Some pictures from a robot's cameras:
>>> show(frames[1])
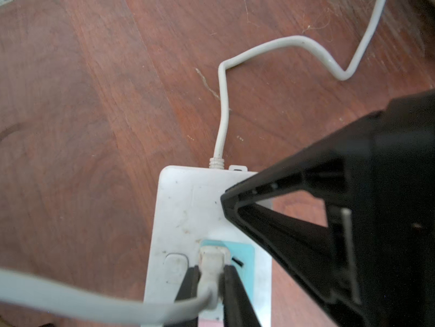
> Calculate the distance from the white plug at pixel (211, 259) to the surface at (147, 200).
Looks like 8.1 cm.
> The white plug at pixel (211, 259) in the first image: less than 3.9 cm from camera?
no
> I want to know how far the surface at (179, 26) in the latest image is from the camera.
Roughly 18.0 cm.
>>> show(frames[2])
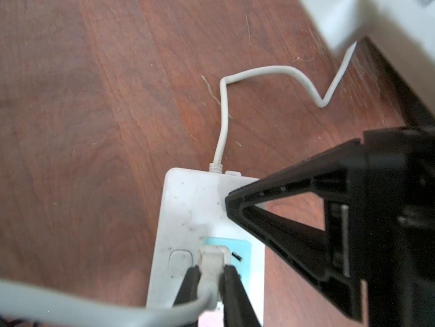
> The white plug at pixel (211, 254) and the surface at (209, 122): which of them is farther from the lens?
The surface at (209, 122) is more distant.
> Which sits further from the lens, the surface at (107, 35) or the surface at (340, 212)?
It would be the surface at (107, 35).
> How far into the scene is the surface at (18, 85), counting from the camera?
Roughly 15.5 cm.
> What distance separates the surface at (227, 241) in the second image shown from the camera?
The depth is 12.6 cm.
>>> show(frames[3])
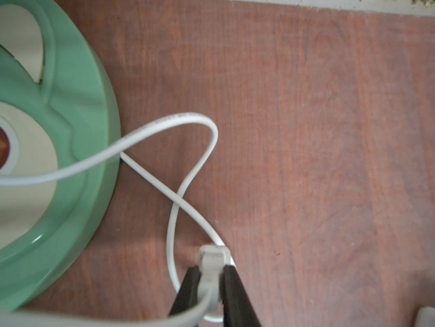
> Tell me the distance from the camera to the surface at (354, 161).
I'd estimate 16.4 cm.
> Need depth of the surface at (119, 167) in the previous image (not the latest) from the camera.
That's 15.5 cm.
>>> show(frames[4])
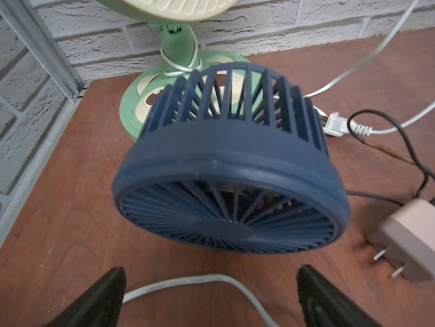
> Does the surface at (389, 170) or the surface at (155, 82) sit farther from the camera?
The more distant is the surface at (155, 82).
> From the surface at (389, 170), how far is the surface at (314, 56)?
22.7 cm or so.
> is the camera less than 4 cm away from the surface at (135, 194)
no
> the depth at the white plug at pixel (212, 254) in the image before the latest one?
I'd estimate 9.4 cm.
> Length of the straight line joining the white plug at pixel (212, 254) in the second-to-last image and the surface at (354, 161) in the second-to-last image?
It comes to 15.0 cm.
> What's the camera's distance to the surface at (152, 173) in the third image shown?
Roughly 13.6 cm.
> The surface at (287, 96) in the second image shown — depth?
Depth: 19.6 cm.
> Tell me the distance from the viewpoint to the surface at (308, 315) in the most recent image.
Its depth is about 8.4 cm.
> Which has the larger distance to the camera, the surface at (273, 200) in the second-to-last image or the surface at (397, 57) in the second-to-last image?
The surface at (397, 57) in the second-to-last image is further.
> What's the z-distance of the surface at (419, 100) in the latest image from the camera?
Roughly 24.4 cm from the viewpoint.
